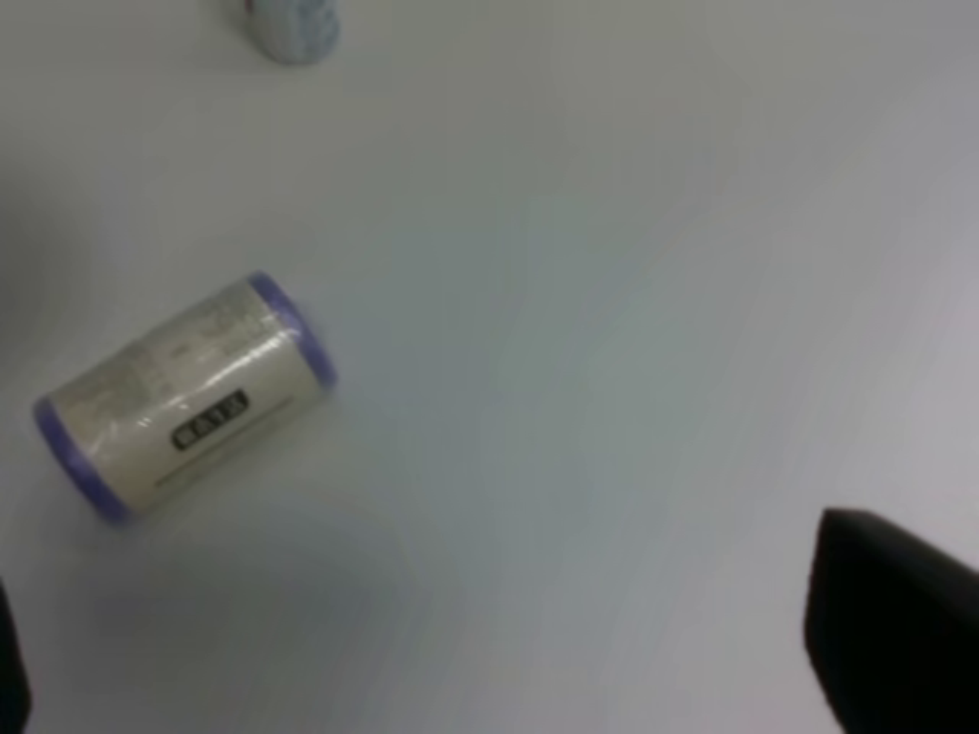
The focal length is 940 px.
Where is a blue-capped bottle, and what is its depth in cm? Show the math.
Pixel: (292, 23)
Edges: (251, 32), (338, 32)
Size in the image = 338 − 251 = 87 px
Physical size ≈ 4.9 cm
Depth = focal length × physical size / size in the image = 940 × 4.9 / 87 = 52.9 cm
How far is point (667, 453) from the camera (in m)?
0.411
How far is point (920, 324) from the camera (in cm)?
43.1
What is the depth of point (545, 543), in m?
0.396
